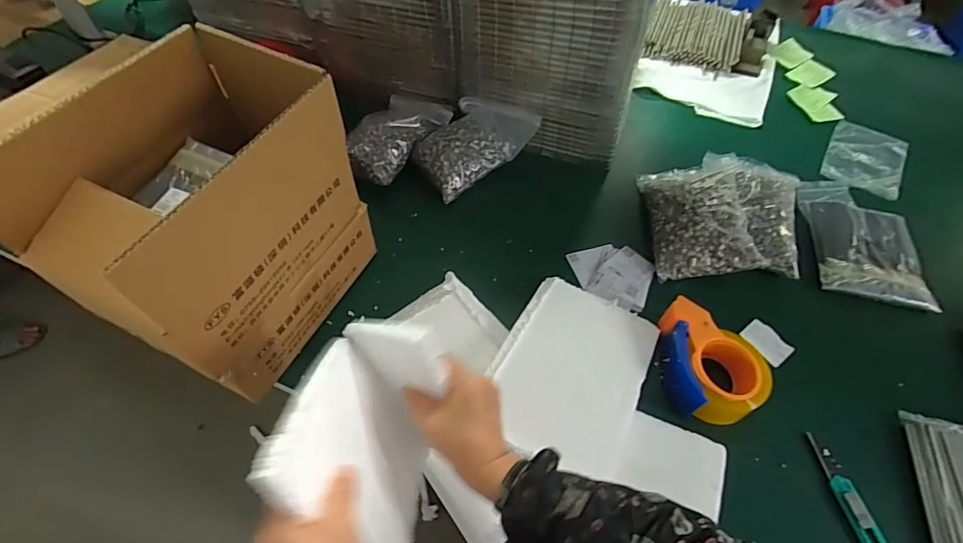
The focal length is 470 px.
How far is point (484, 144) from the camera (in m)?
0.767
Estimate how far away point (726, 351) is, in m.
0.550
